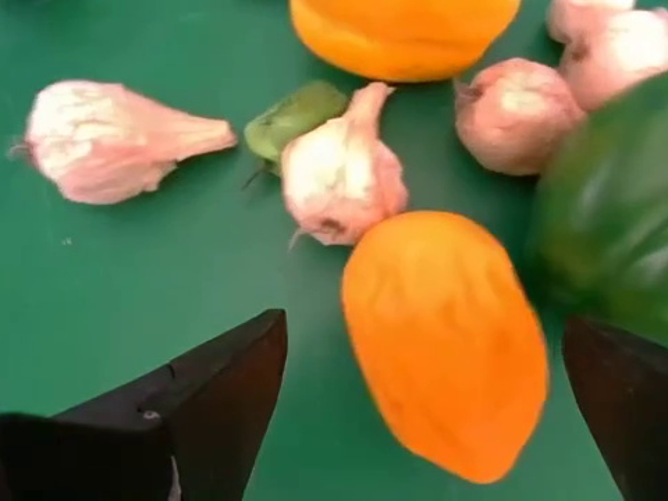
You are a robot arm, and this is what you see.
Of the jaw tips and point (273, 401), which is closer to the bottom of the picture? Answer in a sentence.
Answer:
Point (273, 401) is nearer the bottom of the picture than the jaw tips.
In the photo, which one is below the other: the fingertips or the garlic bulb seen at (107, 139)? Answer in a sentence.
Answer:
In the photo, the fingertips are below the garlic bulb seen at (107, 139).
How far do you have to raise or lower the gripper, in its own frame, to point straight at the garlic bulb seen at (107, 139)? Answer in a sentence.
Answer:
The up/down offset of the garlic bulb seen at (107, 139) from the tool axis, in the gripper's own frame, is 1.6 inches up.
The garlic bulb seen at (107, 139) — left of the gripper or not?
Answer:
yes
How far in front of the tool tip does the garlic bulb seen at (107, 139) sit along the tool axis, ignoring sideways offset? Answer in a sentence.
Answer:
The garlic bulb seen at (107, 139) lies ahead of the gripper tips, along the gripper axis, by 2.2 inches.
